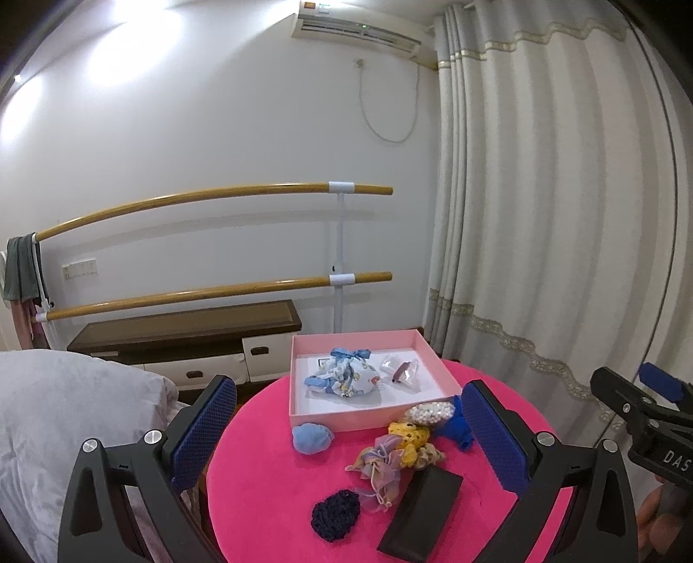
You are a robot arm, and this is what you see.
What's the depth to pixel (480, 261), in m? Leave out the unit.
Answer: 1.419
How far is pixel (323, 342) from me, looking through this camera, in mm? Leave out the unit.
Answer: 617
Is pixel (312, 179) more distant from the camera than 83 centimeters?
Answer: yes
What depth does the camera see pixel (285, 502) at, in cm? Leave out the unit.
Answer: 27.4
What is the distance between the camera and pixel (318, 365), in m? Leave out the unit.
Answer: 0.570
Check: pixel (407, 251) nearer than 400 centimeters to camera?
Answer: yes
